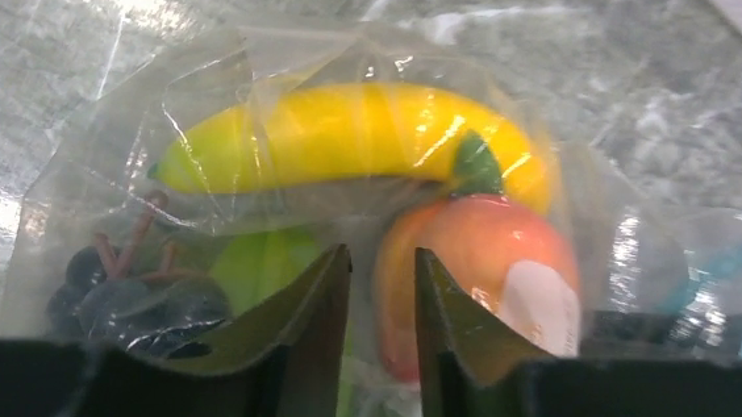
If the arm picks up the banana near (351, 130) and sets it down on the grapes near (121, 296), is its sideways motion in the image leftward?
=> Yes.
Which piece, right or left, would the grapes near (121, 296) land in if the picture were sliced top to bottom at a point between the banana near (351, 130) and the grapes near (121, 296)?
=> Left.
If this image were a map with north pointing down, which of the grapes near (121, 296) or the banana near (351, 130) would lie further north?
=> The grapes.
